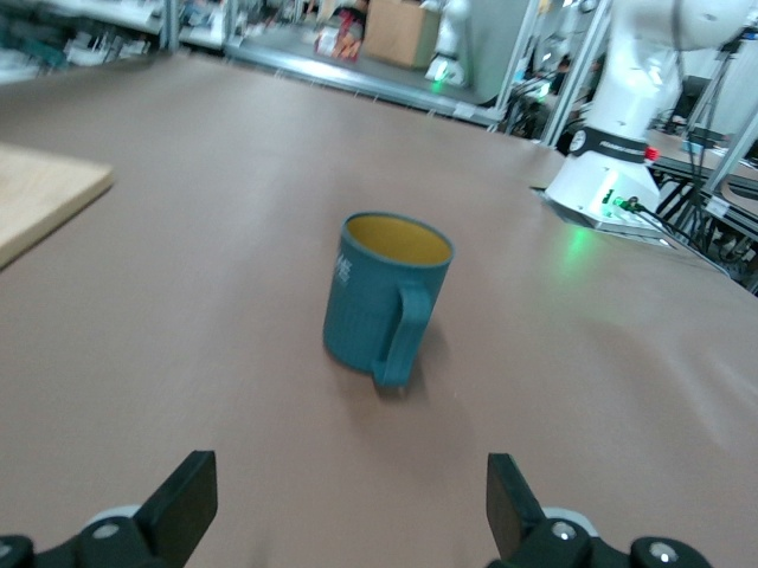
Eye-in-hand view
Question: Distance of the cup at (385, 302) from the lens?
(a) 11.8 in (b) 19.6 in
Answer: a

